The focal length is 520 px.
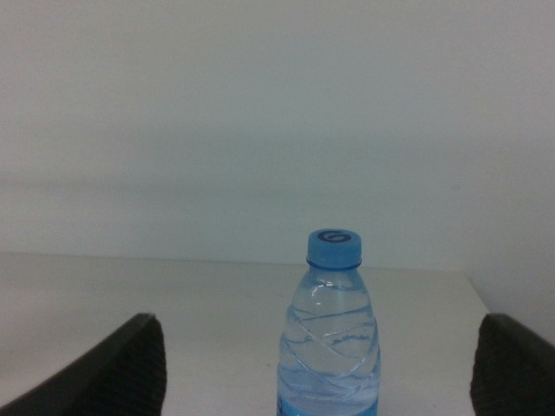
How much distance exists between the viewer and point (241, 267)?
0.66 meters

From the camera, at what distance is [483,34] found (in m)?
0.55

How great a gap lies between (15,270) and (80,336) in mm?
194

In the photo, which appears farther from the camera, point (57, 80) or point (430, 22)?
point (57, 80)

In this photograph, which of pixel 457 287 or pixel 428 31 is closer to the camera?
pixel 428 31

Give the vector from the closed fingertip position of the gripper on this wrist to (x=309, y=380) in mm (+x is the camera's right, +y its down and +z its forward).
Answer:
(8, 66, 181)

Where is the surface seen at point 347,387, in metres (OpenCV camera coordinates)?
(0.040, 0.103, 0.298)

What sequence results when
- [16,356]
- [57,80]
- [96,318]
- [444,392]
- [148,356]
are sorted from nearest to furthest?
[148,356]
[444,392]
[16,356]
[96,318]
[57,80]

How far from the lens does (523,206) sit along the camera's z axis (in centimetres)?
61.4

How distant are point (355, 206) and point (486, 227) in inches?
6.27

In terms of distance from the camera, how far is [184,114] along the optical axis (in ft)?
1.98

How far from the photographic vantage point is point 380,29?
55.7 cm

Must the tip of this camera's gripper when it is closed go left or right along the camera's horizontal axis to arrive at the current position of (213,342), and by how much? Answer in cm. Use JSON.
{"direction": "left", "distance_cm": 7.0}

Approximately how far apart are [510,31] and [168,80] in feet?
1.23

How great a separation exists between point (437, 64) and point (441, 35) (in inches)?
1.17

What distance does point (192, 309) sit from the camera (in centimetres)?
54.9

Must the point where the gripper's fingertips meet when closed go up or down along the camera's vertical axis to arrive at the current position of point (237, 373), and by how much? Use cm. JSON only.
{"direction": "down", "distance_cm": 10.7}

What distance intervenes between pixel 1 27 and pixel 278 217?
1.226 feet

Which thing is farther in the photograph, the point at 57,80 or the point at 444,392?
the point at 57,80

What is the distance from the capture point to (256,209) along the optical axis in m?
0.64

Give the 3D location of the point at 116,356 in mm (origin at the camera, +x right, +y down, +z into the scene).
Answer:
(-29, 27, 95)

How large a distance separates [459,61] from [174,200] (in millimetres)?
364

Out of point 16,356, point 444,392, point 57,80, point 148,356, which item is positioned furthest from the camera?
point 57,80

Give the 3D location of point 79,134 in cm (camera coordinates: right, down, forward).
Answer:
(-23.2, -8.6, 61.9)

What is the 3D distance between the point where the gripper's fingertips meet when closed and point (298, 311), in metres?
0.20

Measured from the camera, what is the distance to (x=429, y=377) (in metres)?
0.44

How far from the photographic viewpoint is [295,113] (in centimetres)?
59.2
